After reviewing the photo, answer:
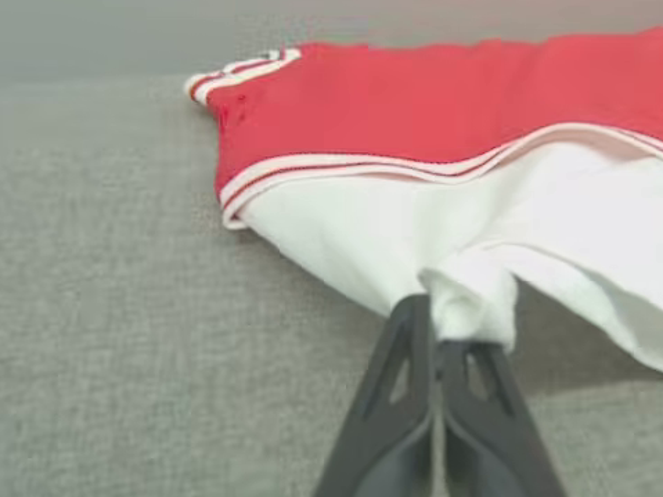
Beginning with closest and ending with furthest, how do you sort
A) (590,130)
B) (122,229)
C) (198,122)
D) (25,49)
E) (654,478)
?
(654,478), (590,130), (122,229), (198,122), (25,49)

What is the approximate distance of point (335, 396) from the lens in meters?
0.148

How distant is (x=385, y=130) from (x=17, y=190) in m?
0.111

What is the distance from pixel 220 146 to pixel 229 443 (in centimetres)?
10.3

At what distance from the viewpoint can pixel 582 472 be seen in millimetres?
130

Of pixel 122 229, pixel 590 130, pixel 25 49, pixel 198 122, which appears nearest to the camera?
pixel 590 130

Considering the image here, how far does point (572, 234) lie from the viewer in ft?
0.476

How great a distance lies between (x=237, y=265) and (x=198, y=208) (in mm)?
28

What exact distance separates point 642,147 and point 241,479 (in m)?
0.127

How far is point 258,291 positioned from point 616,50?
15.0 cm

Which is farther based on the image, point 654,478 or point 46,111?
point 46,111

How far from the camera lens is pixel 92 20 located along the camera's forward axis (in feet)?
1.563

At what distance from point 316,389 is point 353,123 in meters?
0.090

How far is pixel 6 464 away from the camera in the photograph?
5.61 inches

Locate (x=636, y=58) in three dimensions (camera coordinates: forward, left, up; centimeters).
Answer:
(21.8, -10.2, 6.4)

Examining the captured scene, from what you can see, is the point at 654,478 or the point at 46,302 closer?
the point at 654,478

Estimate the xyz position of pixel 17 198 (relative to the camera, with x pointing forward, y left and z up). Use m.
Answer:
(0.209, 0.091, 0.015)

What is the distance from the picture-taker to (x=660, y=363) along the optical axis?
0.144m

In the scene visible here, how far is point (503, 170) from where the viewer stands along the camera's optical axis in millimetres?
173

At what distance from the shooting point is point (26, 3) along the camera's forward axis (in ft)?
1.537

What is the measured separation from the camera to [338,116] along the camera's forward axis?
0.210 m

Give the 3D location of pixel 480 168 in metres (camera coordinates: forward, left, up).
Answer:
(0.177, -0.040, 0.022)
